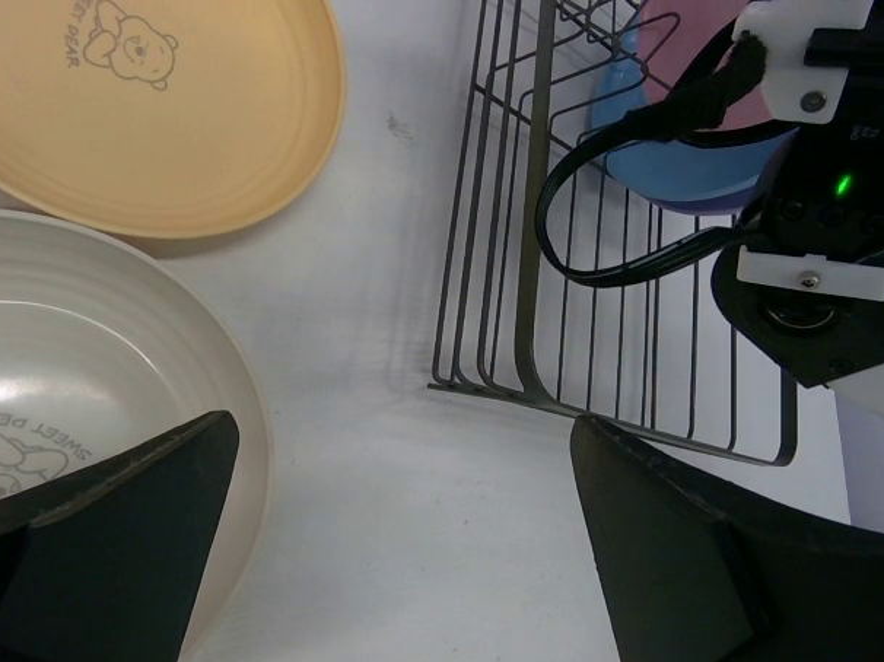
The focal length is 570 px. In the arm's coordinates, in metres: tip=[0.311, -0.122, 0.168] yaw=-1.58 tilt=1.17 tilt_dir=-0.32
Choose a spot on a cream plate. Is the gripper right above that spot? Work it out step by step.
Cream plate: pixel (95, 365)
Spot straight below the gripper: (226, 440)
Offset right in the picture: about -0.057 m
Offset up in the picture: about 0.030 m
Picture right, in the arm's axes = (cos(yaw), sin(yaw)) = (cos(-1.58), sin(-1.58)) = (-0.009, -1.000)
Picture up, in the arm's axes = (-sin(yaw), cos(yaw)) = (1.000, -0.009)
Move = offset right * picture right + offset up * picture up = -0.057 * (-0.009, -1.000) + 0.030 * (1.000, -0.009) = (0.031, 0.057) m
Goal = tip + move = (0.311, -0.122) + (0.031, 0.057) = (0.342, -0.065) m
Distance to move = sqrt(0.031^2 + 0.057^2) = 0.065 m
Lined up (within 0.02 m)? 0.065 >= 0.02, so no
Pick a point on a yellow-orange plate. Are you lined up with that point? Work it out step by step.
Yellow-orange plate: pixel (140, 102)
Spot straight below the gripper: (226, 440)
Offset right in the picture: about -0.052 m
Offset up in the picture: about 0.154 m
Picture right, in the arm's axes = (cos(yaw), sin(yaw)) = (cos(-1.58), sin(-1.58)) = (-0.009, -1.000)
Picture up, in the arm's axes = (-sin(yaw), cos(yaw)) = (1.000, -0.009)
Move = offset right * picture right + offset up * picture up = -0.052 * (-0.009, -1.000) + 0.154 * (1.000, -0.009) = (0.154, 0.051) m
Goal = tip + move = (0.311, -0.122) + (0.154, 0.051) = (0.465, -0.071) m
Distance to move = sqrt(0.154^2 + 0.051^2) = 0.162 m
Lined up (within 0.02 m)? 0.162 >= 0.02, so no
